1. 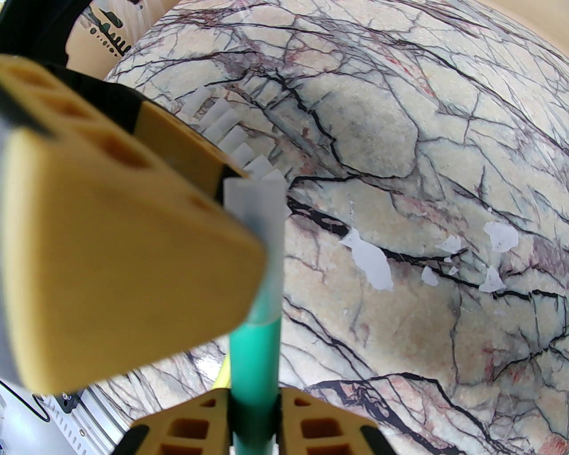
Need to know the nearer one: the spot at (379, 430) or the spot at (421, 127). The spot at (379, 430)
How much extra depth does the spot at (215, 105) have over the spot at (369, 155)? 69 mm
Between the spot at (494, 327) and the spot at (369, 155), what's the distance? 170 mm
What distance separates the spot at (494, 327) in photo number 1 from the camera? 153 mm
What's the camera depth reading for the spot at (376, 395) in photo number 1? 172 mm
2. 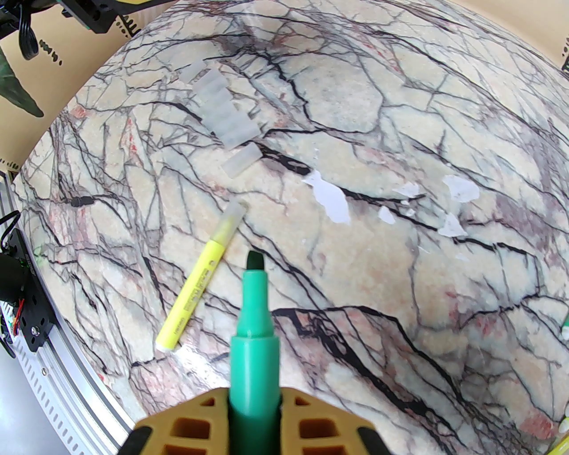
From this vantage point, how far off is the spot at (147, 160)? 300 mm
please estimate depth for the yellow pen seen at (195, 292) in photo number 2 221 mm
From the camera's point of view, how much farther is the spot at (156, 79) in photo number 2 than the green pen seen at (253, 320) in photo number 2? 276 mm
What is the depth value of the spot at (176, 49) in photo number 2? 372 mm
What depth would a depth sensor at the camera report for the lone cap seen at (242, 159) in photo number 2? 264 mm
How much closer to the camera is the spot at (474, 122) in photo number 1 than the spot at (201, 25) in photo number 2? 186 mm
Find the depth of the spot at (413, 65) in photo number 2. 250 mm
